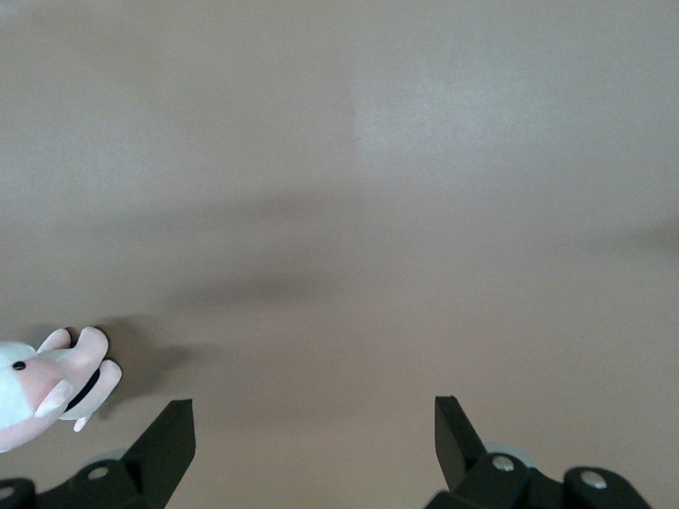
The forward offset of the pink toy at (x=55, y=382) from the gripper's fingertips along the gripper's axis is 28.9 cm.
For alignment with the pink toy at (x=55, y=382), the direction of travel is left.
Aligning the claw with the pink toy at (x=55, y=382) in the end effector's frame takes 31.2 cm left and 11.7 cm down.
